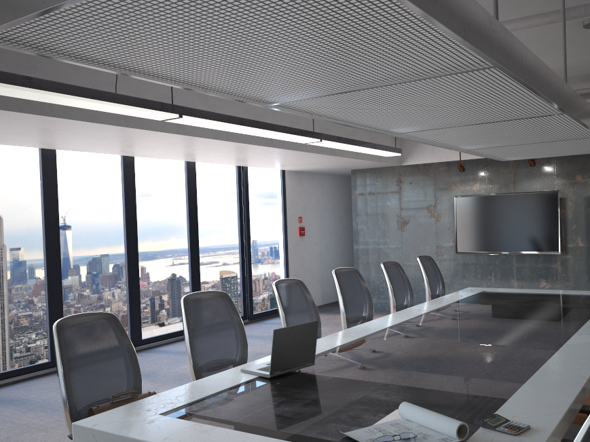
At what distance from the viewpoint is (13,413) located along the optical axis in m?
5.46

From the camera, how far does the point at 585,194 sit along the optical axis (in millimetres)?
8736

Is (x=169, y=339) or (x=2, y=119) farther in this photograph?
(x=169, y=339)

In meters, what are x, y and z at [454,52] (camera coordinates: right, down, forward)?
(0.67, -0.71, 2.53)

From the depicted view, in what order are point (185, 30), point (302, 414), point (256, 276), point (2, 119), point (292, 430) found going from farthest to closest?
point (256, 276)
point (2, 119)
point (302, 414)
point (292, 430)
point (185, 30)

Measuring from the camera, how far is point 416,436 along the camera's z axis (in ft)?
7.71

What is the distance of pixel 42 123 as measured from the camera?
17.1 ft

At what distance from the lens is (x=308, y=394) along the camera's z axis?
3.04 metres

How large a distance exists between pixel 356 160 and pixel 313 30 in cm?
711

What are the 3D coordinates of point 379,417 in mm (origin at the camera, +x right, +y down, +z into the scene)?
(374, 869, 2624)

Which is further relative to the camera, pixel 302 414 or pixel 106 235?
pixel 106 235

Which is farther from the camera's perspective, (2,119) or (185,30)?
(2,119)

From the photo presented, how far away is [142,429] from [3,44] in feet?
5.36

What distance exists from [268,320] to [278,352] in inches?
262

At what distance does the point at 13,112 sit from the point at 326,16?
11.3 ft

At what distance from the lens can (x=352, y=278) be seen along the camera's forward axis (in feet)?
19.0

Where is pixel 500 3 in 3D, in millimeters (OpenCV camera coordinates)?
(1678, -1780, 4896)

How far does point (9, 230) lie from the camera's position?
6.64 m

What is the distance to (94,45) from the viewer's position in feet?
7.55

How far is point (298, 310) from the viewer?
4.76 meters

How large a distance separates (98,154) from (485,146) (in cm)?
466

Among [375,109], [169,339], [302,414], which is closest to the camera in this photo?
[302,414]

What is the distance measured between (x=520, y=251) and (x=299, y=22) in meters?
7.94
